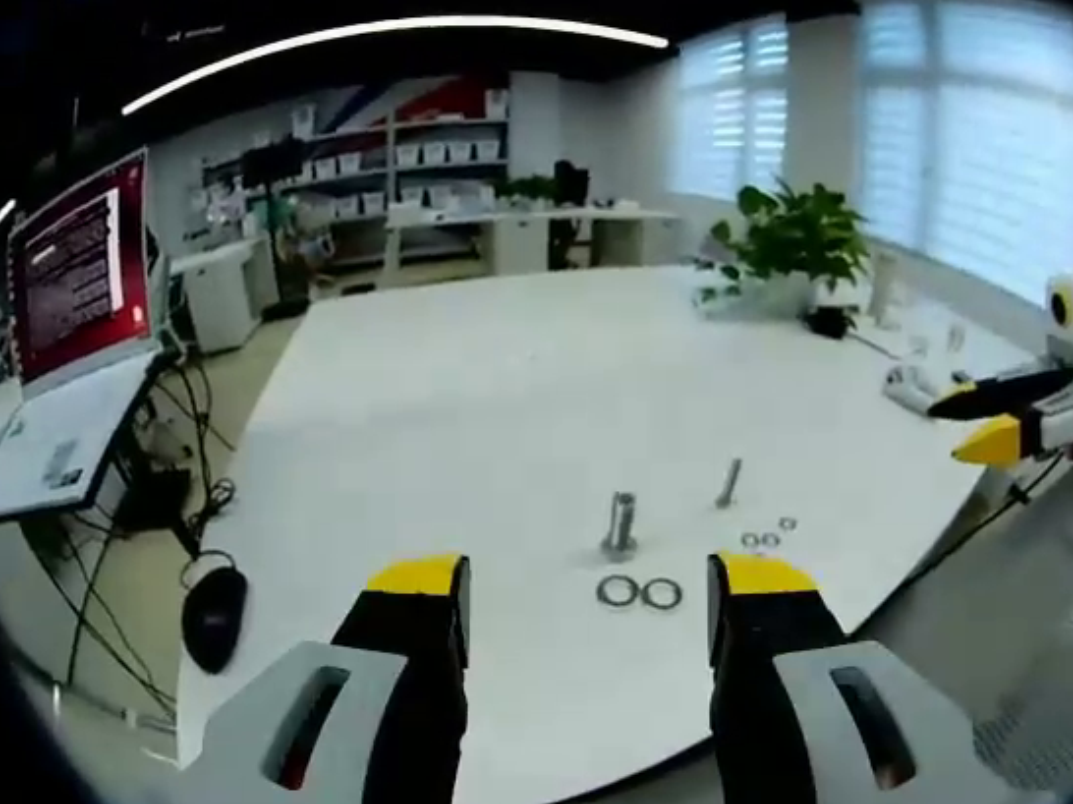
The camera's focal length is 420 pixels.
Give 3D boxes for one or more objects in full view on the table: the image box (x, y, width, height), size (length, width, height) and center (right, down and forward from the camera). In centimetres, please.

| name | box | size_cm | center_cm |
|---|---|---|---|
| metal bolt | [601, 491, 36, 71] | [2.7, 1.3, 6.4] | [6.9, 11.1, 34.3] |

